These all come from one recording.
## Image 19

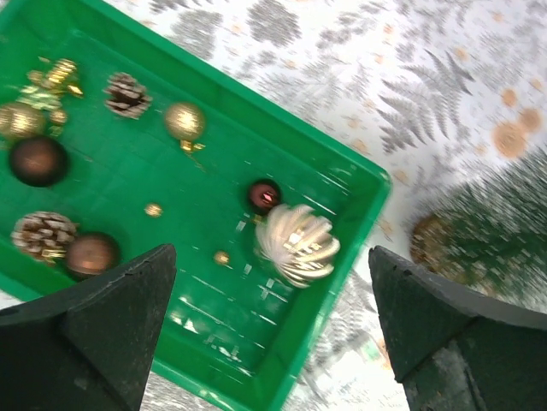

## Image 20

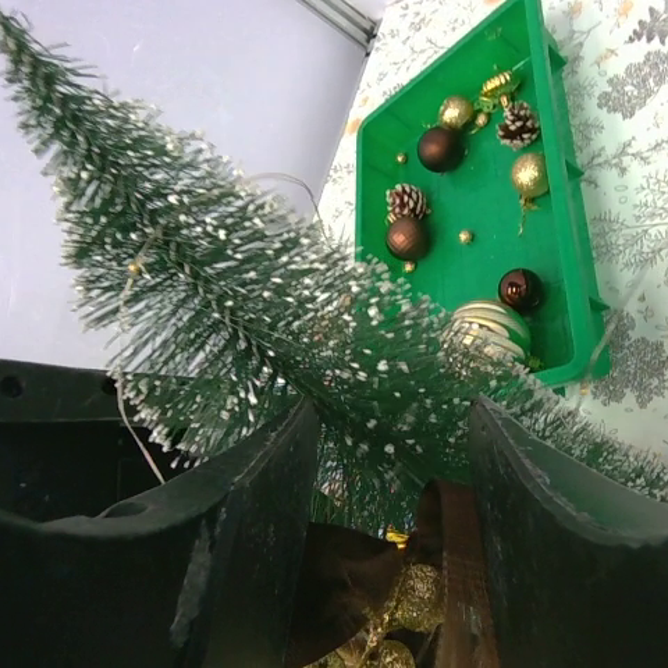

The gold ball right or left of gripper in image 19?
left
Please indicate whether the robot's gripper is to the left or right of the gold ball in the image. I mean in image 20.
left
